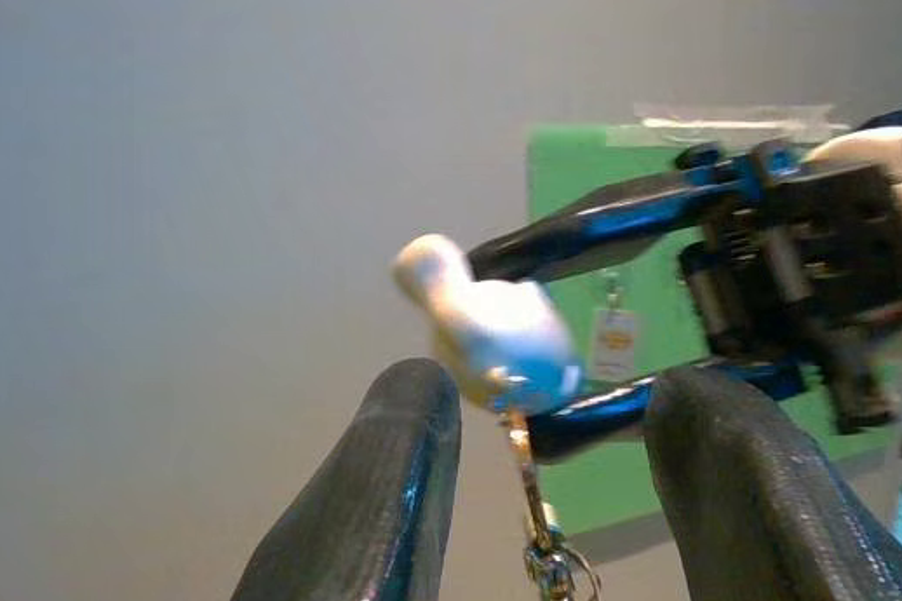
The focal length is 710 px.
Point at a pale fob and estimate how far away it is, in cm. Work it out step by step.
Location: (500, 333)
Edges: (436, 353), (542, 289)
Span in pixels = √((542 - 436)² + (353 - 289)²) = 124 px
Physical span ≈ 2.6 cm
Depth = focal length × physical span / span in pixels = 710 × 2.6 / 124 = 14.9 cm
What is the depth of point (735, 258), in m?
0.18
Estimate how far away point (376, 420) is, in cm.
7.9
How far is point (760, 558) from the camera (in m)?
0.07
